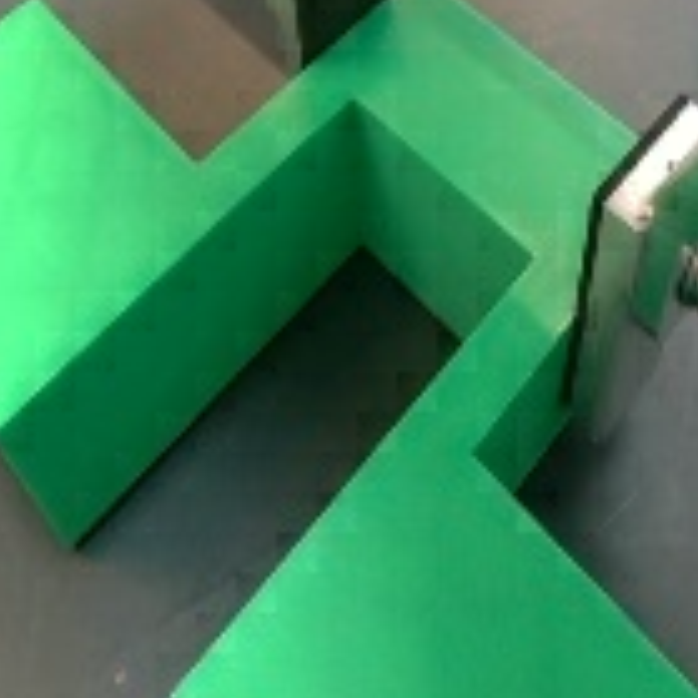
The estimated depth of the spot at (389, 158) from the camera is 15.4 centimeters.
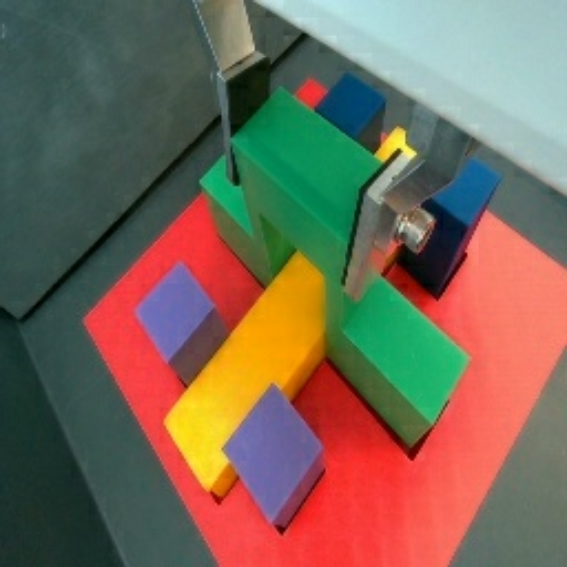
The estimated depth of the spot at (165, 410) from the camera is 20.7 centimeters.
